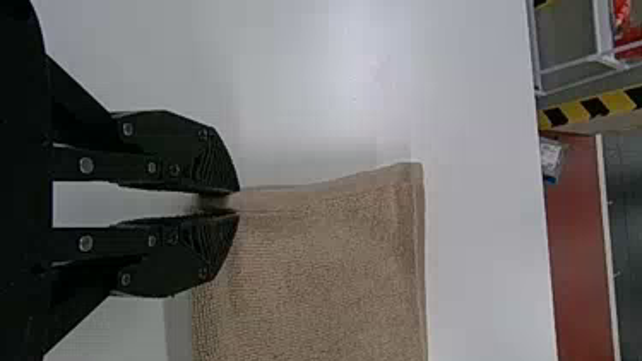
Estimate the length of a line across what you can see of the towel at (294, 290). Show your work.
Real span ≈ 16.9 cm
Edge pixels: (195, 293), (424, 287)
Span in pixels = √((424 - 195)² + (293 - 287)²) = 229 px
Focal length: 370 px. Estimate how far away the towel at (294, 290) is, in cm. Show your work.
Depth = focal length · real span / span in pixels = 370 · 16.9 / 229 = 27.3 cm
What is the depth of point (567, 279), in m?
2.18
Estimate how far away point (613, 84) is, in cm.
167.3
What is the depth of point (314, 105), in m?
0.28
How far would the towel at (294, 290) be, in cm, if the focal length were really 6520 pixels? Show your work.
Depth = focal length · real span / span in pixels = 6520 · 16.9 / 229 = 481.2 cm
